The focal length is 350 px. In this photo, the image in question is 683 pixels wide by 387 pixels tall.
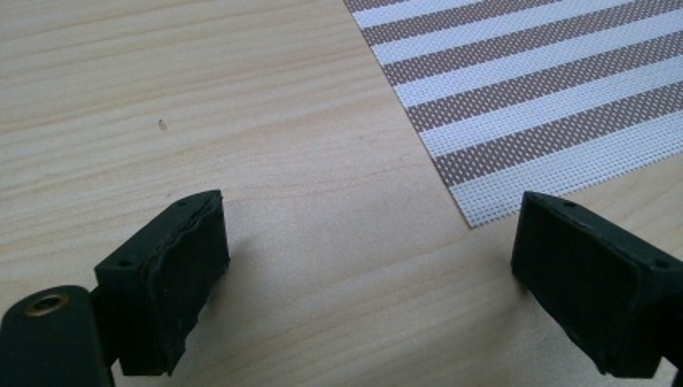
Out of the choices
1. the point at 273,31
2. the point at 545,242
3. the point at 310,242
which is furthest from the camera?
the point at 273,31

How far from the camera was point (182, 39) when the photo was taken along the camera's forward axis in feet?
0.474

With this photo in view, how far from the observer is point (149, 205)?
109 mm

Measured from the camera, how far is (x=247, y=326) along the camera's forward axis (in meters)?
0.092

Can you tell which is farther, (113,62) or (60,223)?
(113,62)

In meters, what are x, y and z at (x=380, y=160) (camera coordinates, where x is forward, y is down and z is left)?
(0.117, -0.011, -0.013)

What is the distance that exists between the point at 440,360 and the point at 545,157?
7.6 cm

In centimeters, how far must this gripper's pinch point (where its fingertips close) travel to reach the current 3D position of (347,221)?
1.1

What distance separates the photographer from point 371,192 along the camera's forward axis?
111 millimetres

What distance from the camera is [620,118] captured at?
125 millimetres

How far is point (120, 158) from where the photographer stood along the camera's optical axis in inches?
4.61

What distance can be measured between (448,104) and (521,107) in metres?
0.027

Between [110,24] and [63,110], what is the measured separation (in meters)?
0.047

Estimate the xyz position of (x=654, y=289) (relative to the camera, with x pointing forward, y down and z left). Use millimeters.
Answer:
(54, 15, -49)

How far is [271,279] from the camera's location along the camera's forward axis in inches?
3.86

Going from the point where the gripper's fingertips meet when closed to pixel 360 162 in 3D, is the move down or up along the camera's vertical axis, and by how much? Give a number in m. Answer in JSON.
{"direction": "up", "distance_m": 0.018}

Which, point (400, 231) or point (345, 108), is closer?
point (400, 231)

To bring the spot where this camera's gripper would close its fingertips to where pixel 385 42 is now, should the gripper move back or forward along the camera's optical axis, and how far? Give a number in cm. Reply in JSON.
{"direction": "forward", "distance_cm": 3.0}

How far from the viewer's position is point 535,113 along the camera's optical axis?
4.96 inches

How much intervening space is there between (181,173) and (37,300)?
0.064 meters

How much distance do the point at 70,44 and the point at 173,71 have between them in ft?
0.160

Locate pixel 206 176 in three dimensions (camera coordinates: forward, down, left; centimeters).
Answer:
(11.4, -0.6, 4.4)

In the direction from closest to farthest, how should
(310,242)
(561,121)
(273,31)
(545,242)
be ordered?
(545,242)
(310,242)
(561,121)
(273,31)

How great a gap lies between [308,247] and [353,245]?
0.043 feet

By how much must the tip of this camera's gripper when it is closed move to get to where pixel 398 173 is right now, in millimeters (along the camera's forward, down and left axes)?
(1, -14, -9)

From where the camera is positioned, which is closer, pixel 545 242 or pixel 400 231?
pixel 545 242

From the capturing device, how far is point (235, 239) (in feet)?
0.341
